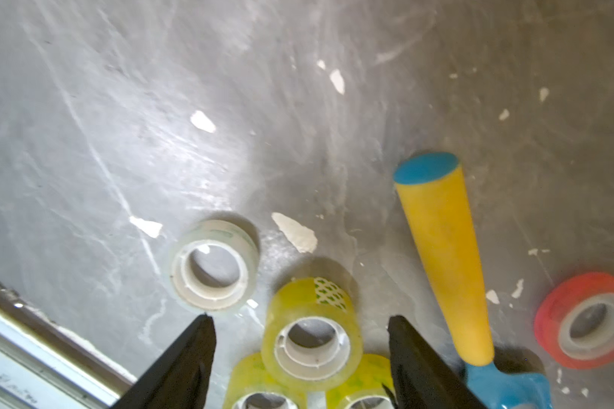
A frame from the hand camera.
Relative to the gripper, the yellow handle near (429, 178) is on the right.
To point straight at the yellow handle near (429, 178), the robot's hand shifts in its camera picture up.
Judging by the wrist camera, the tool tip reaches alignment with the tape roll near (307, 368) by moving down.
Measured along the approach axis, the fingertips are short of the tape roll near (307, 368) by 1.6 cm.
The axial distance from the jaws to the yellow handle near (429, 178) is 2.5 cm.
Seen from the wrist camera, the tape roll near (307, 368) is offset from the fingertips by 0.5 cm to the right.
